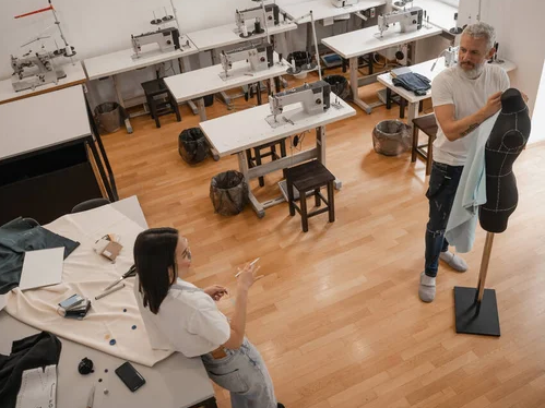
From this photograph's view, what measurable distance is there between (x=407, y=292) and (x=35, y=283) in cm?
224

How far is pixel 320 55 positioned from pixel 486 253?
14.6 ft

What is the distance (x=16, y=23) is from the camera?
17.3 ft

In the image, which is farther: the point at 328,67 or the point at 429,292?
the point at 328,67

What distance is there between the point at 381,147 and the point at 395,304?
186 cm

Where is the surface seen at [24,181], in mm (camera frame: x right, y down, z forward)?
(-1812, -164, 3700)

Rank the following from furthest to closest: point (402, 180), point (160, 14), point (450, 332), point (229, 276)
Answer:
point (160, 14), point (402, 180), point (229, 276), point (450, 332)

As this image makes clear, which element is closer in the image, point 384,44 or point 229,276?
point 229,276

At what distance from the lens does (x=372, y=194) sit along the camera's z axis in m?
4.25

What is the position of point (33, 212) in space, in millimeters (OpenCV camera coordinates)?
(-1816, 62, 3841)

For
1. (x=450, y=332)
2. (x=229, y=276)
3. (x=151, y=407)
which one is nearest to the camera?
(x=151, y=407)

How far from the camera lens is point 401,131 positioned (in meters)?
4.59

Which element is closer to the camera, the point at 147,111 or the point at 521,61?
the point at 521,61

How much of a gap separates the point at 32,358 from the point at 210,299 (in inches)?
30.8

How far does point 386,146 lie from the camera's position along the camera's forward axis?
4.63 metres

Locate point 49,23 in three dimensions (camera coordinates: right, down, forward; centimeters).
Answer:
(-237, -193, 538)

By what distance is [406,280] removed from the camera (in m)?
3.41

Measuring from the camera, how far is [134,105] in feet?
20.0

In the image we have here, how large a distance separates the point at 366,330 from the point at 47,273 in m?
1.86

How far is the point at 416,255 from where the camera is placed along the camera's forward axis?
3.60 metres

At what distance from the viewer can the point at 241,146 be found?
3.70 metres

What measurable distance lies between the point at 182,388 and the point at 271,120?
8.02 feet

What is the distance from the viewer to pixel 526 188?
4056 millimetres
